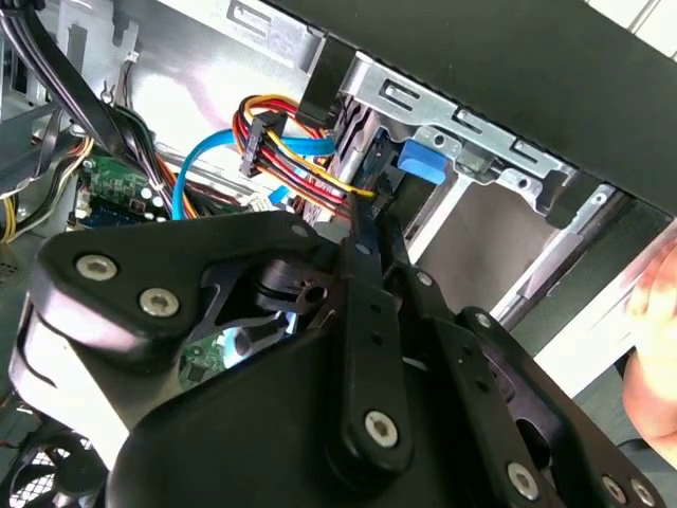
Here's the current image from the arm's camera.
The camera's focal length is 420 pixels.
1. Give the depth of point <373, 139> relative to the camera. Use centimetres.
about 15.8 centimetres
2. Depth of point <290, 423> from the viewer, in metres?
about 0.067 metres
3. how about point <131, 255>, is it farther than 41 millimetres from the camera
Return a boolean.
true
